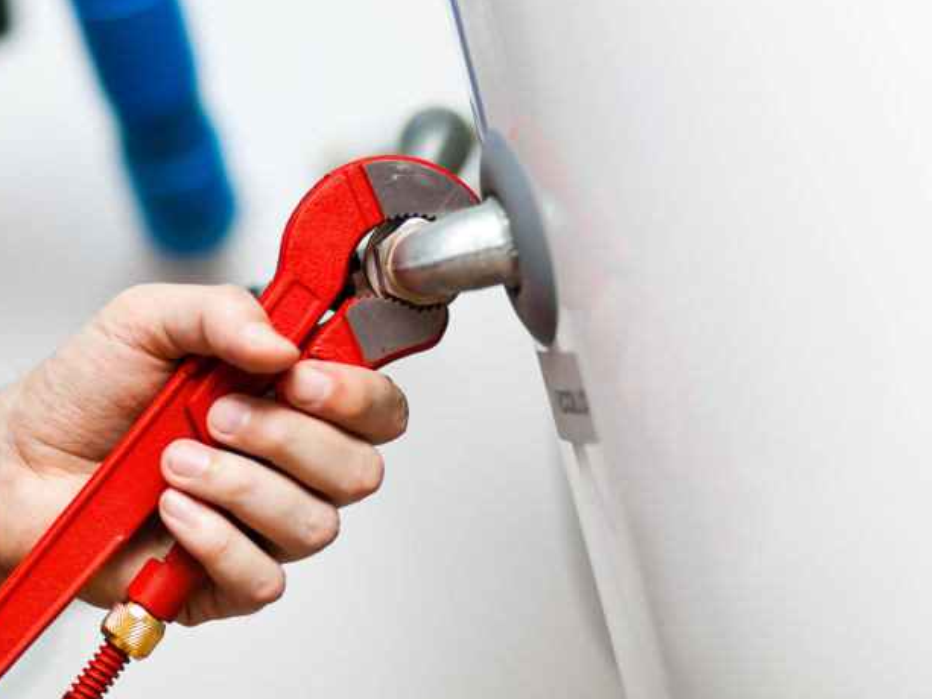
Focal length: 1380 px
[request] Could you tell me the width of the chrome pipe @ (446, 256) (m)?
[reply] 0.021 m.
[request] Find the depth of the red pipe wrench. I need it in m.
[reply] 0.404 m.
